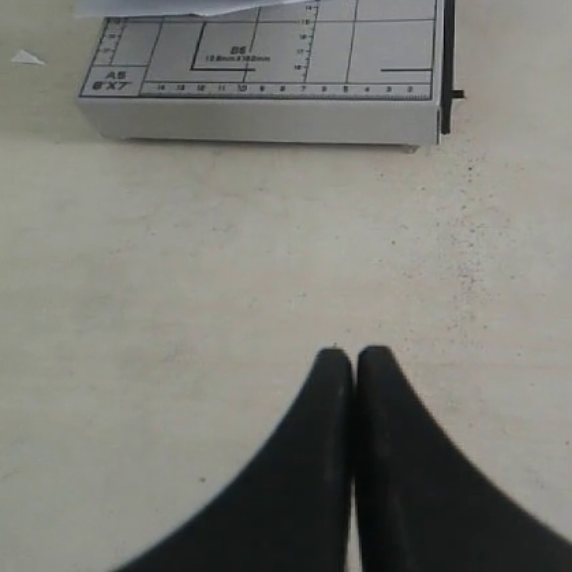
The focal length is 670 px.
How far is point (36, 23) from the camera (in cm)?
41.6
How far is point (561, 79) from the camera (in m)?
0.350
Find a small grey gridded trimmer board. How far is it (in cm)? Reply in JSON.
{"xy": [354, 70], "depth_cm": 31.9}
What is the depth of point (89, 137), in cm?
36.6
